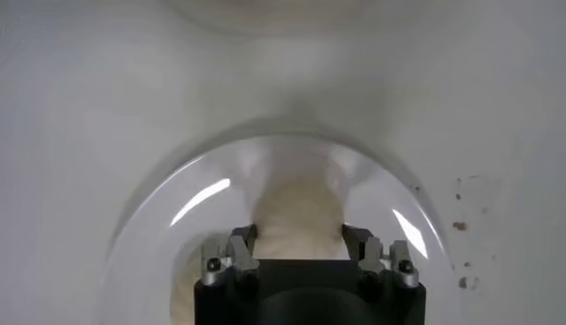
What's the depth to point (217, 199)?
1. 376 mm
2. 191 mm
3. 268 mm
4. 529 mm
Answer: 3.
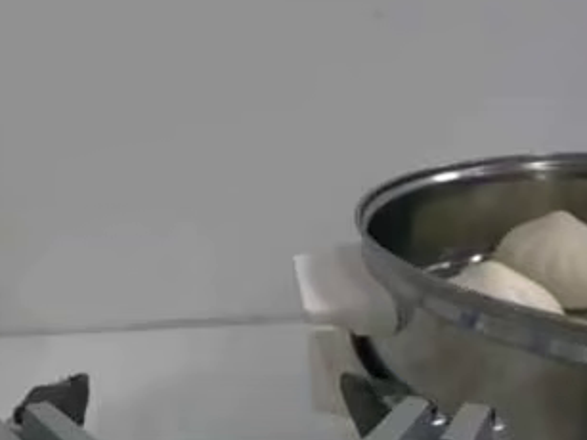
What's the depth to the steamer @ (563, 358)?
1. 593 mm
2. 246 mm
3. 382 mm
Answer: 2.
